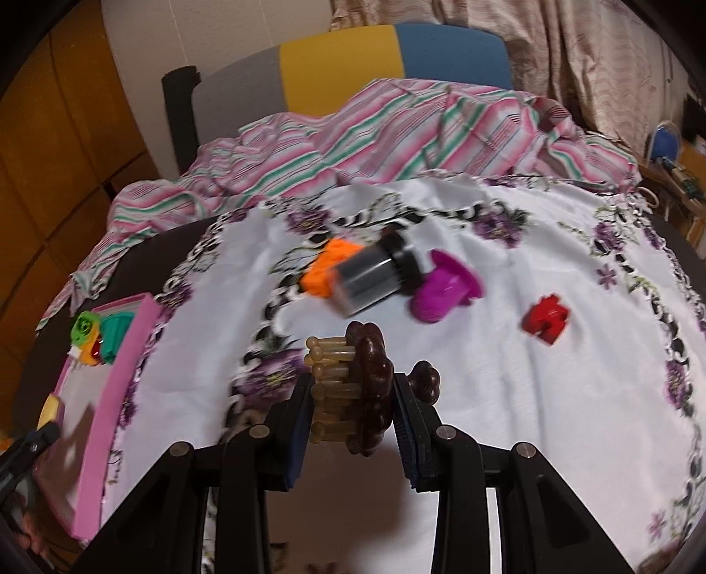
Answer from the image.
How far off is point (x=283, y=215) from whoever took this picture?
13.6 inches

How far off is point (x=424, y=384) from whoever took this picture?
4.7 inches

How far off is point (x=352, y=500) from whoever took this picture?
5.3 inches

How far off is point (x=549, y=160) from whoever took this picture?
13.5 inches

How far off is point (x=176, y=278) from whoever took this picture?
12.2 inches

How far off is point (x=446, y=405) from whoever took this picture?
6.5 inches

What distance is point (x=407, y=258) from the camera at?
7.9 inches

